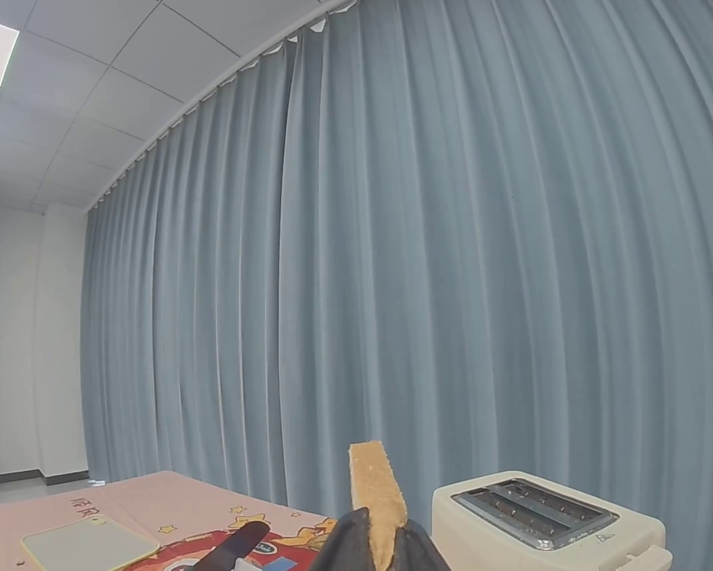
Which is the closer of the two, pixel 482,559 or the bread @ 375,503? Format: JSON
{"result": "bread @ 375,503"}
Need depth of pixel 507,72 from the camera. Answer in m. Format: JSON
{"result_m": 1.057}
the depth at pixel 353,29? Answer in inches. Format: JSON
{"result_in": 60.3}
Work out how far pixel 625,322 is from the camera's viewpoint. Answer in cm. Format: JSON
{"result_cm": 76.2}
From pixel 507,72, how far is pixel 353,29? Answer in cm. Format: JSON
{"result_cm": 87.6}
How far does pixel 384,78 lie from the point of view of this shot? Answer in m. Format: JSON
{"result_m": 1.359}
